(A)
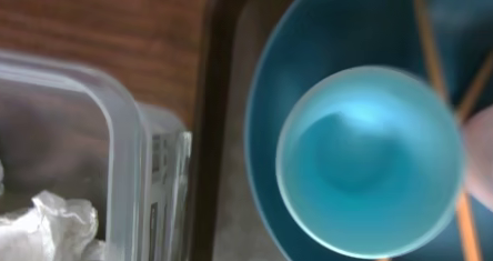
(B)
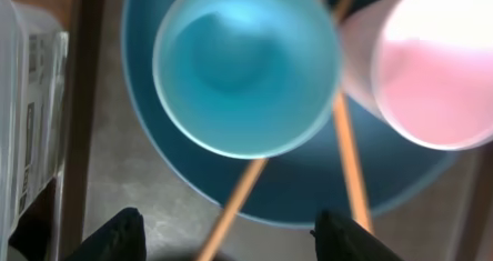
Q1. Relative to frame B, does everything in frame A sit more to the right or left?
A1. right

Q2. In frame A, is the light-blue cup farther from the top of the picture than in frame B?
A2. yes

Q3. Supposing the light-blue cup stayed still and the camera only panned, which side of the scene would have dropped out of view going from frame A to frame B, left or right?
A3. left

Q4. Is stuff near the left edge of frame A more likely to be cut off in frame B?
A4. yes

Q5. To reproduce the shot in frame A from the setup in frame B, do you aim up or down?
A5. up

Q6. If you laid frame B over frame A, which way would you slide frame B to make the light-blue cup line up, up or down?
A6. down

